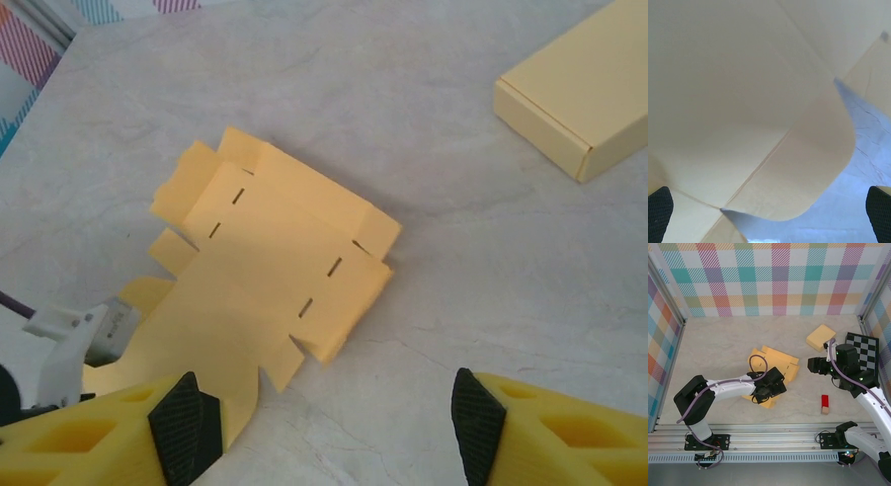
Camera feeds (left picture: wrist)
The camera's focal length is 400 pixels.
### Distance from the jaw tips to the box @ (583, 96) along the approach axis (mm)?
The approach depth from the fingertips to the box @ (583, 96) is about 264 mm.

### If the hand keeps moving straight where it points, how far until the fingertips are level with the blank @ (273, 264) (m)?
The fingertips would draw even with the blank @ (273, 264) after a forward move of 0.272 m.

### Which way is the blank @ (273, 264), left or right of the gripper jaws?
Aligning the TCP with the blank @ (273, 264) requires a shift to the left.

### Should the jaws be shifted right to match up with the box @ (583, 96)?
yes

